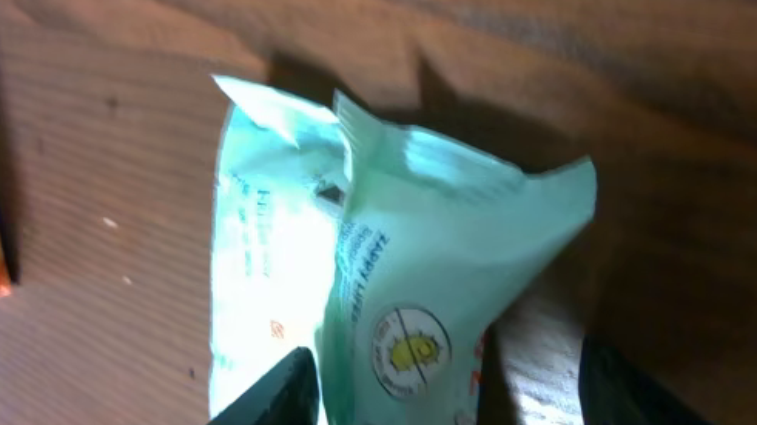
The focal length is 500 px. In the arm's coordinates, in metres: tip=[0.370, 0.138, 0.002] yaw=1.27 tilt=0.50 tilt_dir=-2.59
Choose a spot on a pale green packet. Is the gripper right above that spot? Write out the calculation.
Pale green packet: pixel (458, 225)
Where the gripper would land: (436, 386)
Offset right in the image ≈ 0.006 m
Offset up in the image ≈ 0.032 m
Image right, in the arm's axes = (cos(yaw), sin(yaw)) = (cos(1.27), sin(1.27)) = (0.296, 0.955)
Image up, in the arm's axes = (-sin(yaw), cos(yaw)) = (-0.955, 0.296)
Move = offset right * image right + offset up * image up = 0.006 * (0.296, 0.955) + 0.032 * (-0.955, 0.296) = (-0.029, 0.015) m
New position = tip + move = (0.370, 0.138) + (-0.029, 0.015) = (0.341, 0.153) m
Length of the move = sqrt((-0.029)^2 + 0.015^2) = 0.033 m
Lined up (within 0.02 m)? 0.033 >= 0.02, so no
